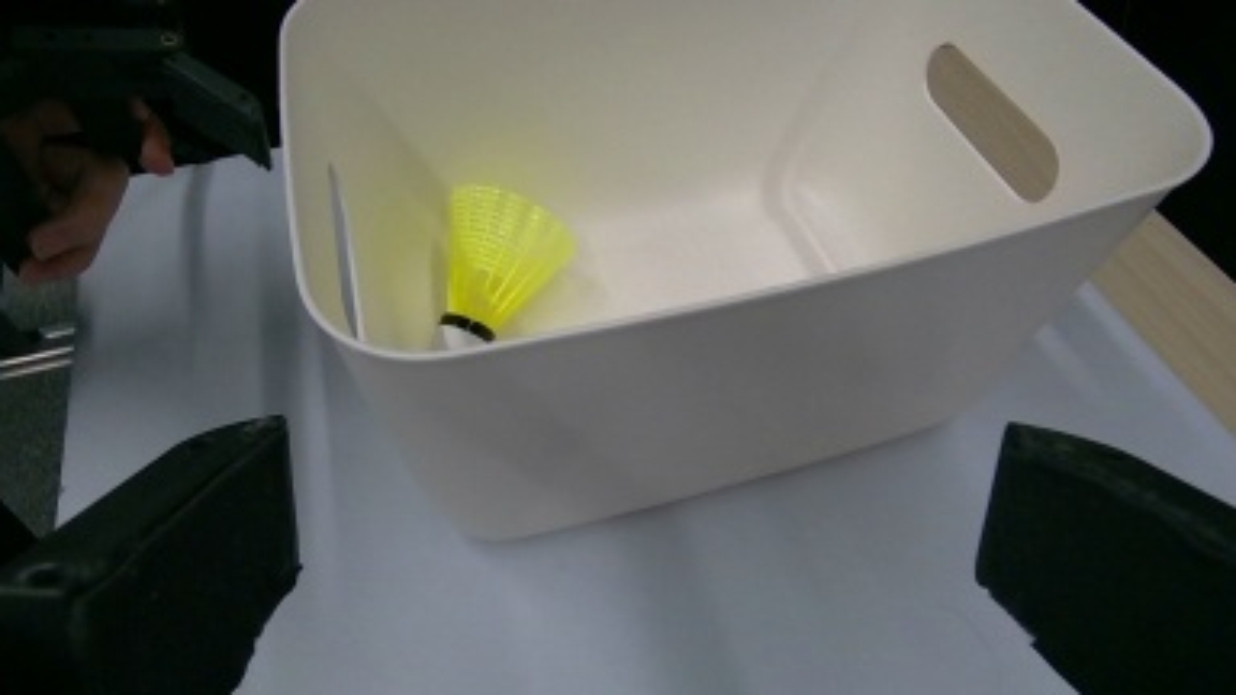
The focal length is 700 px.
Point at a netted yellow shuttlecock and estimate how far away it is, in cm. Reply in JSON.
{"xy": [503, 255], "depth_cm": 31.5}
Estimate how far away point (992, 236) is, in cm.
17.6
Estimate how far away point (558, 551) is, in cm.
28.9
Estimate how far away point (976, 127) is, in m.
0.41
